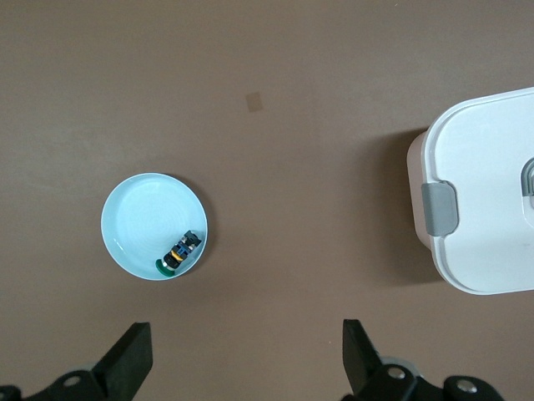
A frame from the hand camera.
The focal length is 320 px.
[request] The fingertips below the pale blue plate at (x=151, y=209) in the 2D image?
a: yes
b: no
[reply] a: yes
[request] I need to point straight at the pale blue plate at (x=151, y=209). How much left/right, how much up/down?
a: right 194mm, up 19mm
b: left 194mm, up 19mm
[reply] b: left 194mm, up 19mm
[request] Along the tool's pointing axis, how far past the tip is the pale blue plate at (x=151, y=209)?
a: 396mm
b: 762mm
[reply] a: 396mm
